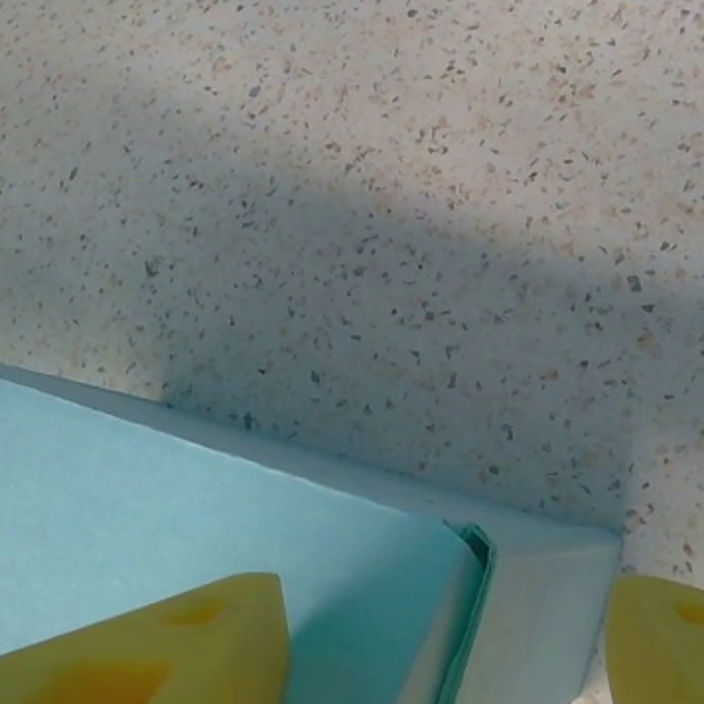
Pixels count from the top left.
Along the gripper's pointing direction, how far is the fingertip plane from the pale light-blue thin-card paper box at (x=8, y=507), in centimeters? -> 2.8 cm.
Left or right: where is the pale light-blue thin-card paper box relative to the jaws? -> Left.
